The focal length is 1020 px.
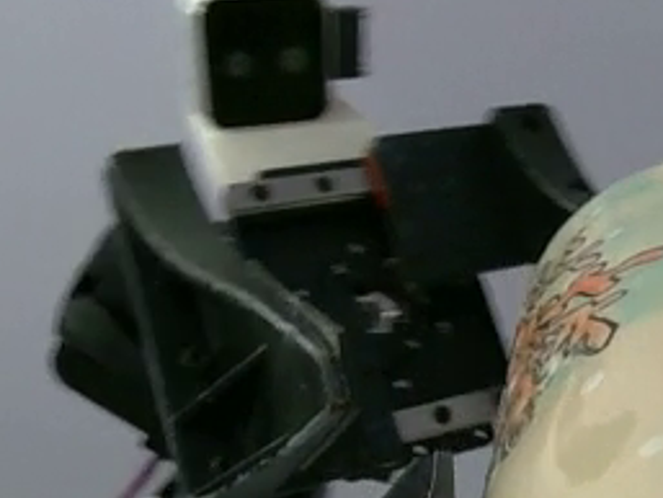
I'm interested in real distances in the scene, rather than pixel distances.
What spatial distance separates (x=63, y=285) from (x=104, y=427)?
109 millimetres

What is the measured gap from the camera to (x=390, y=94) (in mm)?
687

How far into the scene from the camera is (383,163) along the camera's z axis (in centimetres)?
30.9

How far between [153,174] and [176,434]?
0.071 m

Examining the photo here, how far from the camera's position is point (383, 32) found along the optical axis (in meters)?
0.678

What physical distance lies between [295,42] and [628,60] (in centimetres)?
39.6

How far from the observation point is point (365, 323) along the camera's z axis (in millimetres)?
292

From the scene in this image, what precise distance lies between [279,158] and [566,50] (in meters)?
0.402

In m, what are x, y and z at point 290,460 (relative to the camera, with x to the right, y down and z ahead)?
(-0.009, 0.048, 0.234)

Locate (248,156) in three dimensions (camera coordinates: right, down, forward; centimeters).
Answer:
(-2.3, -2.7, 31.4)

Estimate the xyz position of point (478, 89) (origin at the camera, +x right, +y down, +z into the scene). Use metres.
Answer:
(0.098, -0.106, 0.677)

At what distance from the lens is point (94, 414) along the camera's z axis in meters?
0.766

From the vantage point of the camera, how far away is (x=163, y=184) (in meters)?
0.282

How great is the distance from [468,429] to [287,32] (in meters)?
0.134

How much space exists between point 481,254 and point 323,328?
98 mm

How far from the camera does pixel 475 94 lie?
2.225 feet

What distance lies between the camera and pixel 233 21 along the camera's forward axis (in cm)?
31.9

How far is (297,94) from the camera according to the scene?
0.331 metres
